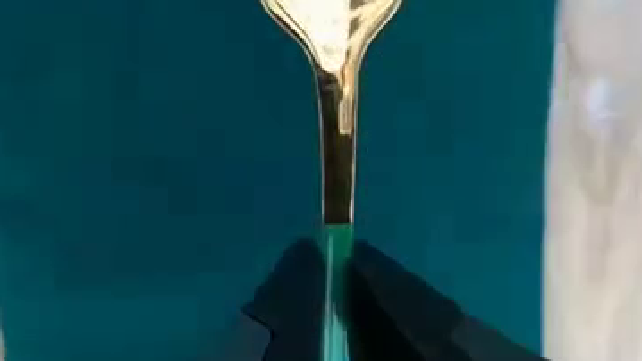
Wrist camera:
Is the napkin at 106,77 nearer the camera than pixel 603,245, or is it the reverse? The napkin at 106,77
Is pixel 506,145 nearer the camera than pixel 206,79, or is it the reverse? Pixel 206,79
Find out if pixel 390,33 is farther than 30 centimeters from the camera
Reply YES or NO. NO
Pixel 290,100 is less than 5 centimeters from camera, true? Reply YES or NO. NO
Pixel 528,161 — depth (cm)? 14 centimeters
Along the viewing direction, how far away is pixel 42,65 (cm)? 10 centimeters
Please determine how far apart the napkin at 106,77 and pixel 42,65 are. Measure in cm. 1 centimeter
